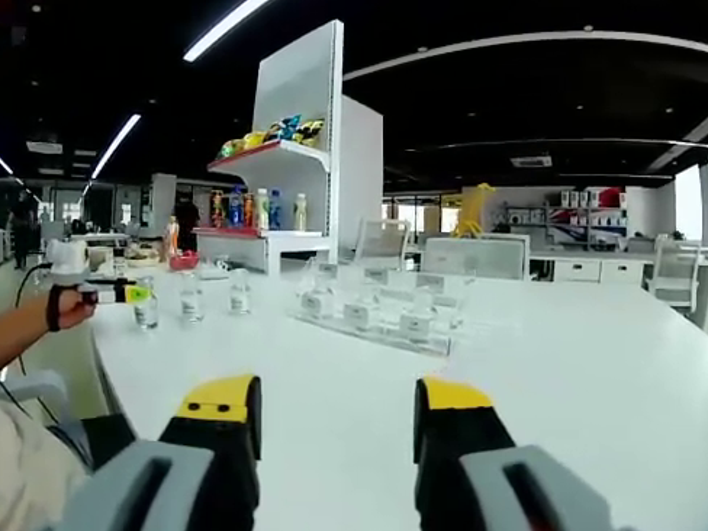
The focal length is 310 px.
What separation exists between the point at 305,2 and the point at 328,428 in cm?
293.6

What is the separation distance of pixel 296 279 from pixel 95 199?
6.406 m

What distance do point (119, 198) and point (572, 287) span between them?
7176 mm

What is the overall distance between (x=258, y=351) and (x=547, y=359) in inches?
17.05

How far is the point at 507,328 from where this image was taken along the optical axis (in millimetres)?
541

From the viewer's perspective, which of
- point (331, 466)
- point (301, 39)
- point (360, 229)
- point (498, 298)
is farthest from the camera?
point (360, 229)

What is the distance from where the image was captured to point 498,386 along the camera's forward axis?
0.325m

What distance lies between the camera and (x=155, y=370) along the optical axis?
12.45 inches

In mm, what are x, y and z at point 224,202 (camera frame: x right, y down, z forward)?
(-703, -333, 1531)

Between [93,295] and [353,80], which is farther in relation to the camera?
[353,80]

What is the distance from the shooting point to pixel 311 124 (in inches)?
52.14

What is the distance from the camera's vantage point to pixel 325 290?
0.595 meters

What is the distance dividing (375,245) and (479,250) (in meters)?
1.167

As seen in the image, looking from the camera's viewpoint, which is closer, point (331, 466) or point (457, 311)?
point (331, 466)

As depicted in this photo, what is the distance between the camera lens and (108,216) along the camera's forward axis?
191.65 inches

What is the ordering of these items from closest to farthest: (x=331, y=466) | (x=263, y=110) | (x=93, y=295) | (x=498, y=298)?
(x=331, y=466) → (x=93, y=295) → (x=498, y=298) → (x=263, y=110)

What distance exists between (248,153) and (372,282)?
3.371 feet

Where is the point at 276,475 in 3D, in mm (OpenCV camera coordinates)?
(-55, 162, 188)

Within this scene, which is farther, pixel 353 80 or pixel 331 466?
pixel 353 80

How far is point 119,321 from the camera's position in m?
0.456

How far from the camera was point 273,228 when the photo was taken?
153.3 centimetres

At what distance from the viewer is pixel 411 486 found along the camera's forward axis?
181 millimetres

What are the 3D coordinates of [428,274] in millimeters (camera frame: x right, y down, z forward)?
(125, 17, 505)
